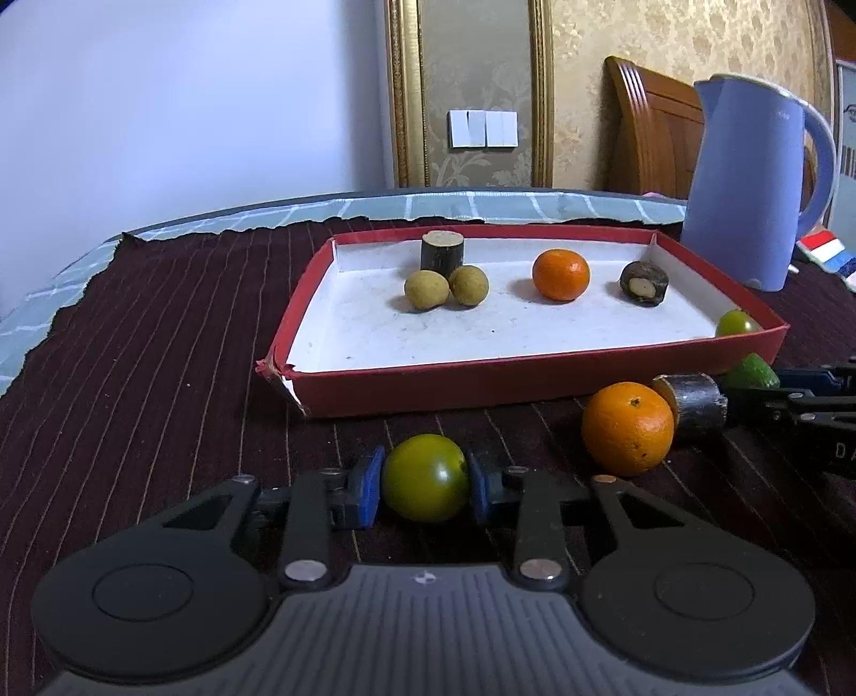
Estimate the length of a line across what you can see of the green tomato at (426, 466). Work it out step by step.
Actual span: about 3.2 cm
Endpoints: (426, 433), (426, 523)
Span in the image = 523 - 433 = 90 px
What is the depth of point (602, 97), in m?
0.891
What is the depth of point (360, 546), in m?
0.137
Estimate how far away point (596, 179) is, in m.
1.024
